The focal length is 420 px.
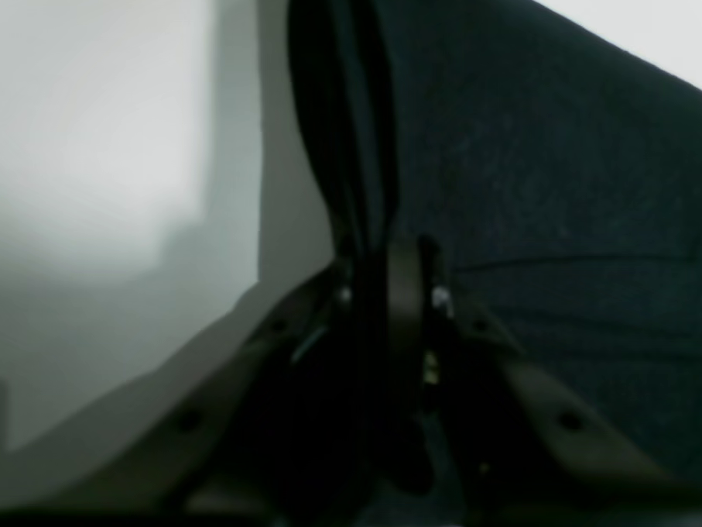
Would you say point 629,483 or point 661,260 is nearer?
point 629,483

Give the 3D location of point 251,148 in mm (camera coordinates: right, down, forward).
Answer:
(-27, -32, 120)

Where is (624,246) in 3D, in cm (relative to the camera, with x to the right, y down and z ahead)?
(10.1, -0.6, 14.7)

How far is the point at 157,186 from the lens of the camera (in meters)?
0.114

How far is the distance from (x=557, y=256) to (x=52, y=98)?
155mm

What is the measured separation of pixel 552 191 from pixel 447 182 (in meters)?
0.040

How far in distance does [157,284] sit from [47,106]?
0.168ft

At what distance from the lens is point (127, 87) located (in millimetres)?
113

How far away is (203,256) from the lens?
117mm

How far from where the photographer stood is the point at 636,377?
146mm

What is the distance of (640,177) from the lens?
0.485 feet

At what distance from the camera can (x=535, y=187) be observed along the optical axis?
0.458ft

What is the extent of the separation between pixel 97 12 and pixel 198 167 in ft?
0.150

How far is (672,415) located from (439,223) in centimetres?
11.8

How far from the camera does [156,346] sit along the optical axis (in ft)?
0.373

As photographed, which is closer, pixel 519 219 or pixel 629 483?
pixel 629 483

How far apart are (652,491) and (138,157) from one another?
125 millimetres

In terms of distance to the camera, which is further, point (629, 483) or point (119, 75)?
point (119, 75)

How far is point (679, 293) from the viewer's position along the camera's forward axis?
15.1 centimetres

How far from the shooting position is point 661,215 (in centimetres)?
15.0

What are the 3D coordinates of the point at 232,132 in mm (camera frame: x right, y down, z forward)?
(-32, -36, 119)
